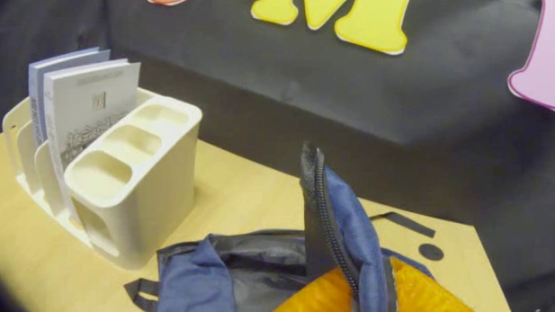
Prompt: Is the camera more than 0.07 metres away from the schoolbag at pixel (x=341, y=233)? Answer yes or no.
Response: Yes

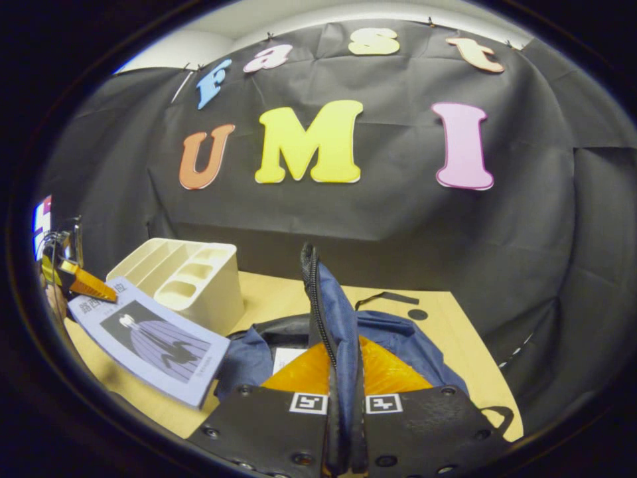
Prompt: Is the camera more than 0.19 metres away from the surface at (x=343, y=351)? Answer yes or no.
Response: No

